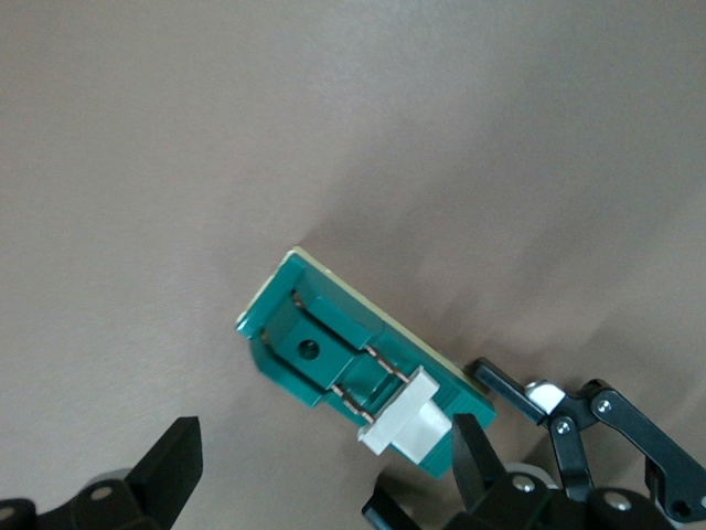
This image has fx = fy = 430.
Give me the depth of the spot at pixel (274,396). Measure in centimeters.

Around 22.3cm.

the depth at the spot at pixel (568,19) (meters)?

The camera is 0.192m from the spot at pixel (568,19).

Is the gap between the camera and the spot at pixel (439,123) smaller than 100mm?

No.

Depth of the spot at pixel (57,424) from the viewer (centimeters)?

Looks like 22.5cm.

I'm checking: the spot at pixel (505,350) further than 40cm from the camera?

No.

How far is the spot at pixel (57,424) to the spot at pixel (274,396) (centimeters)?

I get 11.7cm.

